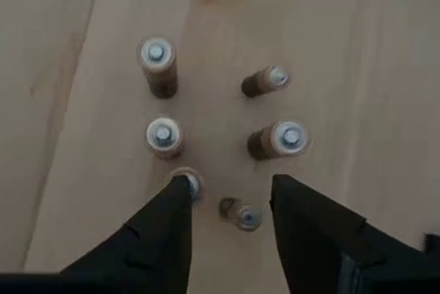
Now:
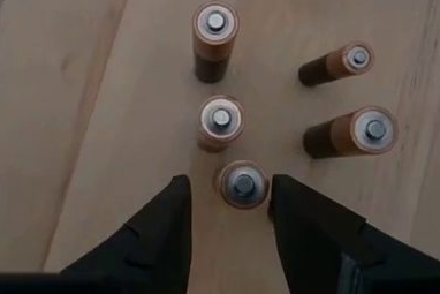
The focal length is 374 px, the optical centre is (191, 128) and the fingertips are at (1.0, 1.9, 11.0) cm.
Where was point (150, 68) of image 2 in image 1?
[110, 88]
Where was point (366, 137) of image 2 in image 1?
[284, 143]
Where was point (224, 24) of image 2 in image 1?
[162, 54]
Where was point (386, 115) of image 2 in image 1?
[299, 124]
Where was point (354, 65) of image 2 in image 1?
[274, 83]
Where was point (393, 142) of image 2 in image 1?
[307, 145]
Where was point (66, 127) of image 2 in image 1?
[37, 144]
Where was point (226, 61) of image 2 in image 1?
[174, 81]
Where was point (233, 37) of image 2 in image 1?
[172, 64]
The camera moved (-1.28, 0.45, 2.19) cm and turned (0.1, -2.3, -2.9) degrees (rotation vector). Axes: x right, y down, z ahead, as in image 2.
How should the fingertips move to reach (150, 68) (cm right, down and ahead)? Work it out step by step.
Match in image 1: (110, 88)
Lens distortion: small
Corrected for the turn = (110, 88) rotated by (-0.1, 2.3, 2.9) degrees = (128, 85)
Parallax in x = 128 - 150 = -22 px
Pixels from centre = 128 - 191 = -63 px
Depth = (focal length * move right - pixels from centre * move ahead) / parallax = (374 * (-1.28) - (-63) * 2.19) / (-22) = (-478.72 - (-137.97)) / (-22) = -340.75 / (-22) = 15.5 cm
Right of the camera = (x - centre x) * depth / focal length = (150 - 191) * 15.5 / 374 = -1.7 cm
Down from the camera = (y - centre y) * depth / focal length = (68 - 128) * 15.5 / 374 = -2.5 cm
Offset = (right, down, depth) - fingertips = (-1.7, -2.5, 15.5) - (1.0, 1.9, 11.0) = (-2.7, -4.4, 4.5) cm
Between the fingers? no
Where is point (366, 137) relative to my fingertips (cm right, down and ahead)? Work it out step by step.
Match in image 1: (284, 143)
Lens distortion: small
Corrected for the turn = (284, 143) rotated by (-0.1, 2.3, 2.9) degrees = (299, 149)
Parallax in x = 299 - 366 = -67 px
Pixels from centre = 299 - 191 = 108 px
Depth = (focal length * move right - pixels from centre * move ahead) / parallax = (374 * (-1.28) - 108 * 2.19) / (-67) = (-478.72 - 236.52) / (-67) = -715.24 / (-67) = 10.7 cm
Right of the camera = (x - centre x) * depth / focal length = (366 - 191) * 10.7 / 374 = 5.0 cm
Down from the camera = (y - centre y) * depth / focal length = (137 - 128) * 10.7 / 374 = 0.3 cm
Offset = (right, down, depth) - fingertips = (5.0, 0.3, 10.7) - (1.0, 1.9, 11.0) = (4.0, -1.6, -0.3) cm
Between the fingers? maybe
